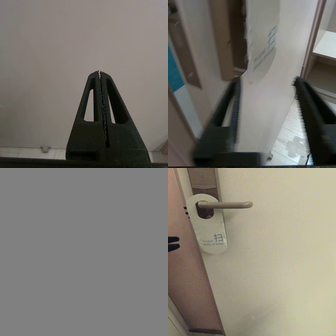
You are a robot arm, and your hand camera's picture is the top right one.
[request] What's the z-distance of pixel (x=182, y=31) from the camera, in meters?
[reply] 0.154 meters
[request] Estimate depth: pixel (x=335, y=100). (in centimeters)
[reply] 126.2 centimeters
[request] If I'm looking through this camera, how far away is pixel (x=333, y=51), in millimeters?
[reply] 1174 millimeters
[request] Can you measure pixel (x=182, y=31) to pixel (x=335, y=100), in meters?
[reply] 1.371 meters
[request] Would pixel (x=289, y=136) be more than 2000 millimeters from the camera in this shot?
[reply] no
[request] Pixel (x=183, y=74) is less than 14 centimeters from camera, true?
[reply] no
